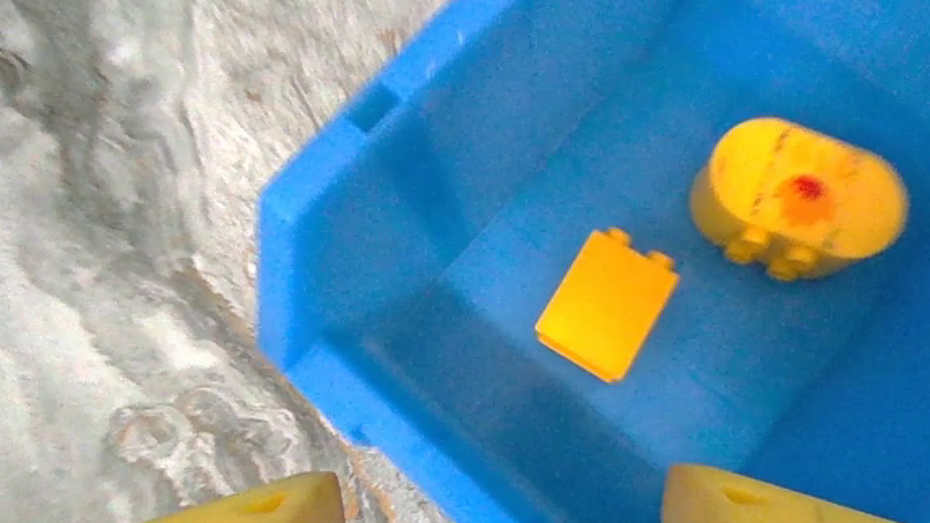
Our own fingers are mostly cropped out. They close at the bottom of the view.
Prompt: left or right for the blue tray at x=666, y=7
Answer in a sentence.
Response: The blue tray at x=666, y=7 is positioned to the gripper's right.

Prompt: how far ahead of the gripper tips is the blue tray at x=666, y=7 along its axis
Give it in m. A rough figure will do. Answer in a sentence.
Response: The approach-axis offset between the TCP and the blue tray at x=666, y=7 is 0.19 m.

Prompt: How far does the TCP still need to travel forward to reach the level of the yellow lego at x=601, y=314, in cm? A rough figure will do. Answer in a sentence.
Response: Moving straight along its axis, the tool tip reaches the level of the yellow lego at x=601, y=314 after 10 cm.

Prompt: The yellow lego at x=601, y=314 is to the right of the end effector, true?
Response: Yes

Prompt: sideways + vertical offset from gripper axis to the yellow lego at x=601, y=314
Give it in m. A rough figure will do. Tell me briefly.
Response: It's 0.03 m right and 0.03 m down.

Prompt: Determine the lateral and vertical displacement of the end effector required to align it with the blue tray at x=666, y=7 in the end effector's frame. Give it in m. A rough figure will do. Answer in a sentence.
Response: It's 0.06 m right and 0.06 m up in the gripper's frame.

